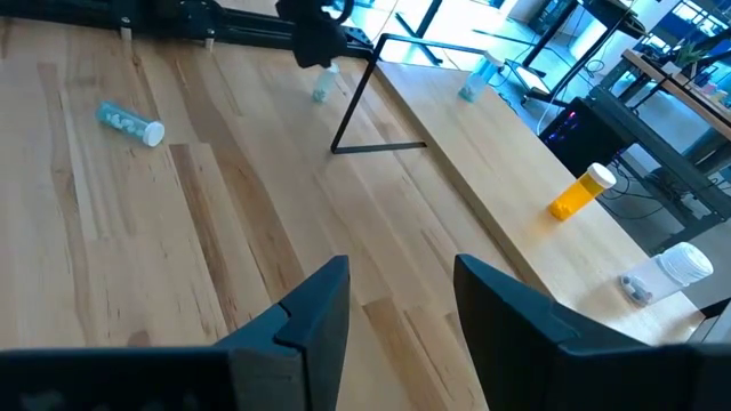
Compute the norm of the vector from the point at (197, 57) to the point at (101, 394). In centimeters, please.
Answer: 59.4
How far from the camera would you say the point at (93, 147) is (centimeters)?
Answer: 37.3
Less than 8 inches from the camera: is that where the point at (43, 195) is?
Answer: no
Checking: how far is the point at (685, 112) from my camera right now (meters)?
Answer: 2.700
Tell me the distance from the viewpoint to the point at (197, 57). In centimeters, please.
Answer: 53.2
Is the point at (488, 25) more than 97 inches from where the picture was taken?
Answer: yes
